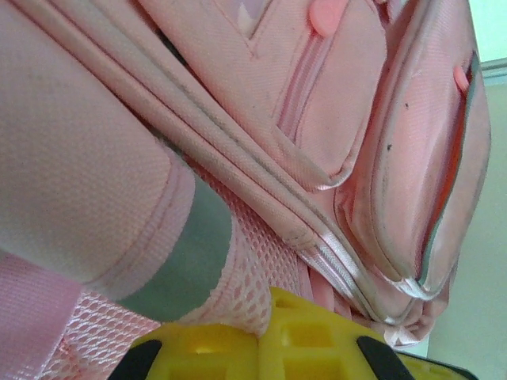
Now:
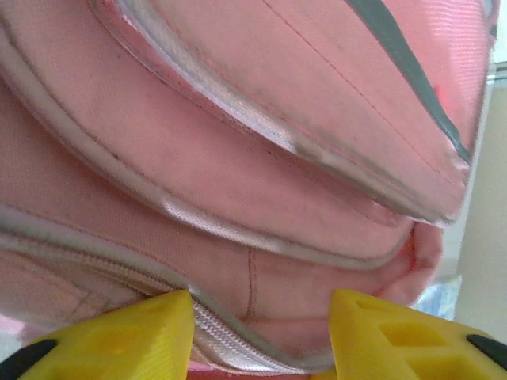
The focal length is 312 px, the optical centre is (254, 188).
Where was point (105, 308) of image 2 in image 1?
moved
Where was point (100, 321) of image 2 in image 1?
on the gripper
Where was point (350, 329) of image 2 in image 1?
on the gripper
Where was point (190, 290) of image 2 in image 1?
moved
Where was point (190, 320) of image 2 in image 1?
moved
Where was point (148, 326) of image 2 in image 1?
on the gripper
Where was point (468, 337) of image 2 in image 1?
on the gripper
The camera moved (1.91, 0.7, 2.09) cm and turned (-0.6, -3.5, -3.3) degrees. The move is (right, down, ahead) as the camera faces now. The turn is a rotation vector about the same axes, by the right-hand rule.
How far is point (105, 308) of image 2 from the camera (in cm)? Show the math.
In image 1: it moved, so can't triangulate
Depth by eye ~ 7.6 cm
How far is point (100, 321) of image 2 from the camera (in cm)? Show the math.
In image 1: it moves with the camera, so can't triangulate
Depth by eye ~ 7.1 cm
